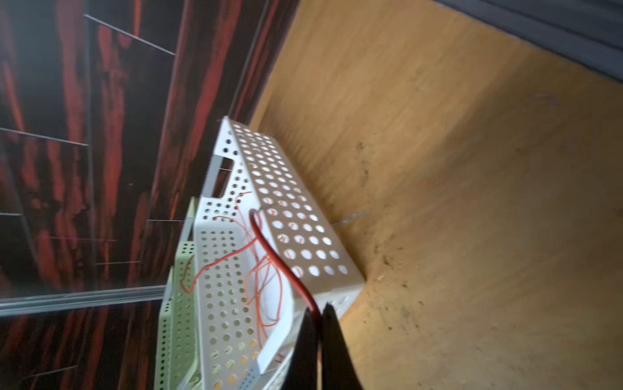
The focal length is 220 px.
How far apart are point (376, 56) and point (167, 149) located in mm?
492

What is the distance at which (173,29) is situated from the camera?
1.175 feet

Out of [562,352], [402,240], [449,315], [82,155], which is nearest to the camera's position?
[562,352]

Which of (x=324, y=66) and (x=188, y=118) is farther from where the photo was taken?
(x=188, y=118)

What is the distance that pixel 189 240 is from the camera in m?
0.534

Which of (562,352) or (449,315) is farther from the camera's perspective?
(449,315)

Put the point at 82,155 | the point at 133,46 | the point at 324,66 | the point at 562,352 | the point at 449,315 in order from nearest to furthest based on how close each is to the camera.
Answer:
the point at 562,352
the point at 449,315
the point at 324,66
the point at 133,46
the point at 82,155

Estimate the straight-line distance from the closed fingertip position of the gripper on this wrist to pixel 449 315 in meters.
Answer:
0.096

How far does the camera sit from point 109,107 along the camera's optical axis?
0.399 meters

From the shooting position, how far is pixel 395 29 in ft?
0.655

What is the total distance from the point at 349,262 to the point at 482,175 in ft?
0.376

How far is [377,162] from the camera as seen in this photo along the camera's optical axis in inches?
7.63

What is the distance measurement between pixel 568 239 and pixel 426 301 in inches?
3.16

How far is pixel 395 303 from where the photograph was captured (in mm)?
165

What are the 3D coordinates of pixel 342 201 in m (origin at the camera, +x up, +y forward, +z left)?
(-0.008, 0.221, -0.025)

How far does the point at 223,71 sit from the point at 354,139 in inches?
13.77

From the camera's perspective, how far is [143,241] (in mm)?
683

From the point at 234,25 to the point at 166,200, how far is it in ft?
1.500

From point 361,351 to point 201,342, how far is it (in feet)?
0.657

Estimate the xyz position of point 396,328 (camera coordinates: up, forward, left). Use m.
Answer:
(-0.094, 0.162, -0.058)

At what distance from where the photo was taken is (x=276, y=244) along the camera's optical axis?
0.156m

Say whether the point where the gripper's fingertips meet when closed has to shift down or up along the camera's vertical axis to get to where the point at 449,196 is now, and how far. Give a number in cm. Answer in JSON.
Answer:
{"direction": "up", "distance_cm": 4.8}

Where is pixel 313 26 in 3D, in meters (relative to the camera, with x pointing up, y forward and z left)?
(0.227, 0.319, 0.007)

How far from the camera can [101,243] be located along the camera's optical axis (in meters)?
0.627

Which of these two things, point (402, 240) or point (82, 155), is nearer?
point (402, 240)

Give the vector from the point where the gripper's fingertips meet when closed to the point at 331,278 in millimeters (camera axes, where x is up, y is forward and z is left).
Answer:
(-9, 68, -11)

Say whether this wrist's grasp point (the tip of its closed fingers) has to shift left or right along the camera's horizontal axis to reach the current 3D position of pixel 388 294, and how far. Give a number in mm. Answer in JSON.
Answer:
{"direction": "right", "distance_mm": 56}
